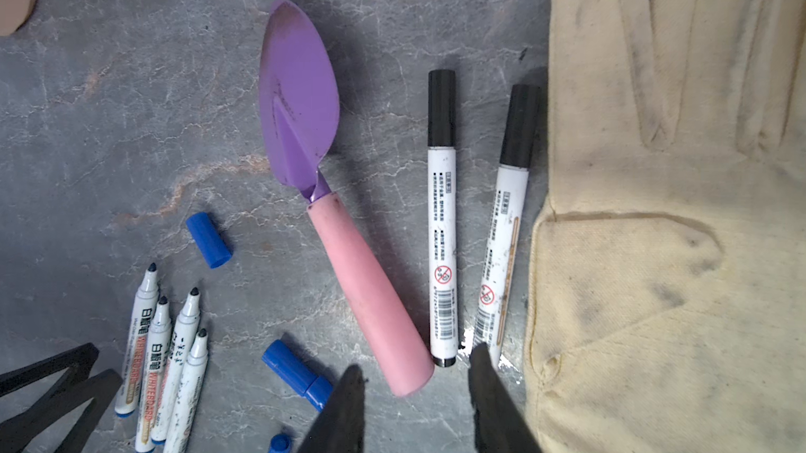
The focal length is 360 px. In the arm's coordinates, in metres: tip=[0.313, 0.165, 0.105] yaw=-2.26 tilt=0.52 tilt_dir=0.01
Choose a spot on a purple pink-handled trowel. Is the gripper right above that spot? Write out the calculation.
Purple pink-handled trowel: at (297, 90)
Going straight down, the gripper lands at: (478, 273)
Error right in the picture ≈ -0.084 m
Error up in the picture ≈ 0.086 m
Picture right, in the arm's axes = (cos(yaw), sin(yaw)) = (cos(-2.26), sin(-2.26)) = (-0.636, -0.772)
Picture up, in the arm's axes = (-sin(yaw), cos(yaw)) = (0.772, -0.636)
Move = error right · picture right + error up · picture up = -0.084 · (-0.636, -0.772) + 0.086 · (0.772, -0.636) = (0.120, 0.010) m
New position = tip + move = (0.313, 0.165) + (0.120, 0.010) = (0.433, 0.175) m
Distance to move = √(0.120² + 0.010²) = 0.120 m
Lined up (within 0.02 m)? 0.120 ≥ 0.02, so no
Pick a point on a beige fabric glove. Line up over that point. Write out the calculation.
Beige fabric glove: at (725, 350)
Going straight down, the gripper lands at: (478, 273)
Error right in the picture ≈ 0.100 m
Error up in the picture ≈ -0.017 m
Picture right, in the arm's axes = (cos(yaw), sin(yaw)) = (cos(-2.26), sin(-2.26)) = (-0.636, -0.772)
Picture up, in the arm's axes = (-sin(yaw), cos(yaw)) = (0.772, -0.636)
Move = error right · picture right + error up · picture up = 0.100 · (-0.636, -0.772) + (-0.017) · (0.772, -0.636) = (-0.077, -0.066) m
New position = tip + move = (0.313, 0.165) + (-0.077, -0.066) = (0.236, 0.099) m
Distance to move = √((-0.077)² + (-0.066)²) = 0.101 m
Lined up before moving (within 0.02 m)? 0.101 ≥ 0.02, so no
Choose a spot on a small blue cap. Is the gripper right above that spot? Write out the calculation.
Small blue cap: at (280, 447)
Going straight down, the gripper lands at: (478, 273)
Error right in the picture ≈ -0.126 m
Error up in the picture ≈ -0.118 m
Picture right, in the arm's axes = (cos(yaw), sin(yaw)) = (cos(-2.26), sin(-2.26)) = (-0.636, -0.772)
Picture up, in the arm's axes = (-sin(yaw), cos(yaw)) = (0.772, -0.636)
Move = error right · picture right + error up · picture up = -0.126 · (-0.636, -0.772) + (-0.118) · (0.772, -0.636) = (-0.011, 0.172) m
New position = tip + move = (0.313, 0.165) + (-0.011, 0.172) = (0.302, 0.337) m
Distance to move = √((-0.011)² + 0.172²) = 0.172 m
Lined up (within 0.02 m)? 0.172 ≥ 0.02, so no
